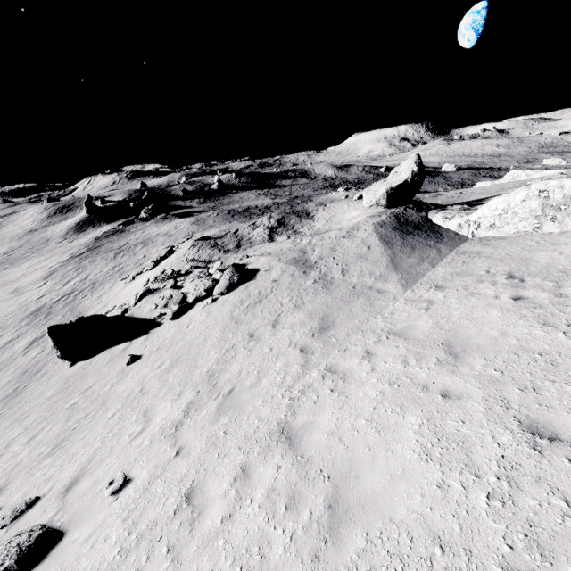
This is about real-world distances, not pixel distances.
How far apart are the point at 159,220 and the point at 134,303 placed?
40572 millimetres

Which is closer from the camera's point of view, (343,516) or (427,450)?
(343,516)

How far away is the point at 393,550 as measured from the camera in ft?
11.6

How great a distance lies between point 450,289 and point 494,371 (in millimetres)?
4408

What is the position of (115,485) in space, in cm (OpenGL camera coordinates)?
(-385, -453, -646)

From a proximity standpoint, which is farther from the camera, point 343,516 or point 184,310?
point 184,310

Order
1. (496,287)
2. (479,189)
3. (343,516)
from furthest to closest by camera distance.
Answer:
(479,189) > (496,287) > (343,516)

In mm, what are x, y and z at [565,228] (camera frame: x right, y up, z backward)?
(10417, 2110, -10633)

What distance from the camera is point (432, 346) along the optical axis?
6.96m

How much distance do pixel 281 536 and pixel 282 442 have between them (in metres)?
1.75

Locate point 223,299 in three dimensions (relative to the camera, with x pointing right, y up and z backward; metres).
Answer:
(-3.11, -0.69, -14.32)

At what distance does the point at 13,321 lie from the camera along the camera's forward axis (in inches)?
1043

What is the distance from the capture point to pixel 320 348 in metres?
8.73

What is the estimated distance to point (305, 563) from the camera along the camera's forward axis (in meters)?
3.79

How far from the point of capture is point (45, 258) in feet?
152

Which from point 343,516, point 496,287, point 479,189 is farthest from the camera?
point 479,189

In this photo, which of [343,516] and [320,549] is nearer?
[320,549]

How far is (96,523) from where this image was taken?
5832 millimetres

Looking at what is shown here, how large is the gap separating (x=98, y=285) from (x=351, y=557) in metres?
31.7

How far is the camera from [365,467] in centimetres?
468

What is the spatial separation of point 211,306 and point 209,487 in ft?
30.8

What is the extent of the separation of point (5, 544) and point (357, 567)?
287 inches

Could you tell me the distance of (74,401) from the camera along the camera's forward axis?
1159cm
